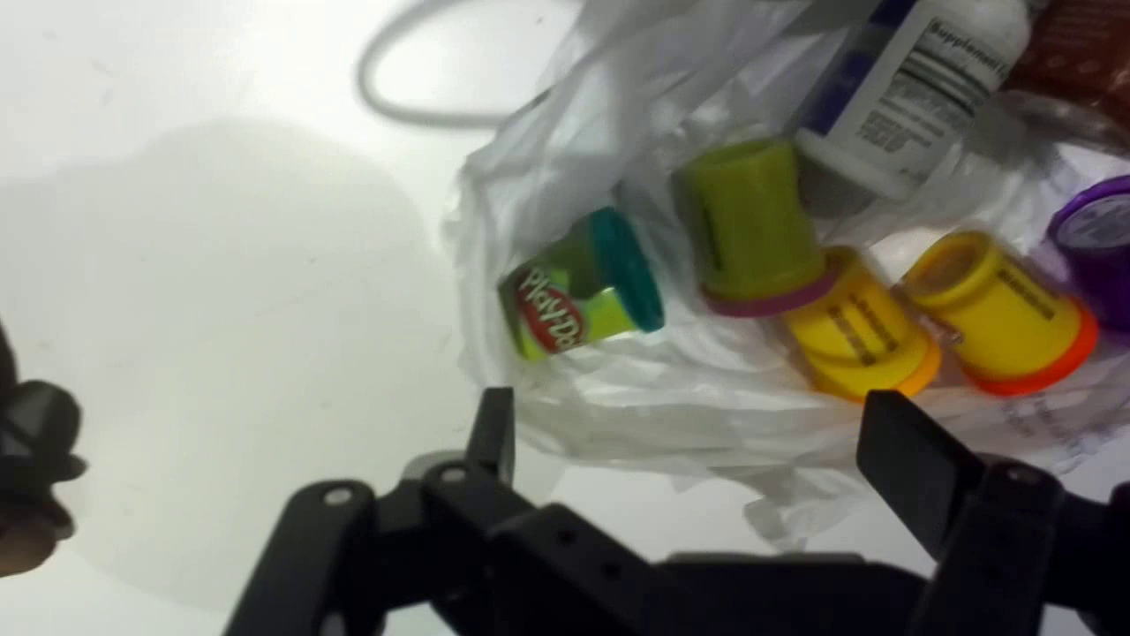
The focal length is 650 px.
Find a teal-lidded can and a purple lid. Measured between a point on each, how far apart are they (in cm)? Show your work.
Teal-lidded can: pixel (574, 296), depth ≈ 23.0 cm
Purple lid: pixel (772, 303), depth ≈ 22.7 cm
Offset in the image plane ≈ 6.9 cm
Depth offset = 23.0 - 22.7 = 0.3 cm
Straight-line distance = √(offset in the image plane² + depth offset²) = √(6.9² + 0.3²) = 6.9 cm
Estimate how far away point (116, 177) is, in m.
0.248
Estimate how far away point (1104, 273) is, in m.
0.260
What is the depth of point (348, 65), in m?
0.233
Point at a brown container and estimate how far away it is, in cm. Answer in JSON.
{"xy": [1089, 61], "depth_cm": 20.5}
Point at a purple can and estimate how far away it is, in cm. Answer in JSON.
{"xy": [1098, 238], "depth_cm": 25.7}
